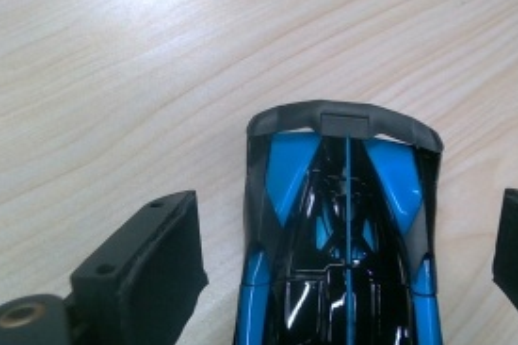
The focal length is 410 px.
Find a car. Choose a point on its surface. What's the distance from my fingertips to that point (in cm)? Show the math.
Where the fingertips would meet: pixel (344, 216), depth ≈ 11.4 cm
Car: pixel (338, 208), depth ≈ 13.2 cm
Ahead = object depth - fingertip depth = 13.2 - 11.4 = 1.8 cm
Right of the fingertips ≈ 0.0 cm
Down from the fingertips ≈ -0.1 cm
Straight-line distance = √(ahead² + right² + down²) = √(1.8² + 0.0² + (-0.1)²) = 1.8 cm
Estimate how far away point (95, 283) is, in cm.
6.3
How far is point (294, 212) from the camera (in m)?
0.131
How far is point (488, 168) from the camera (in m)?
0.183
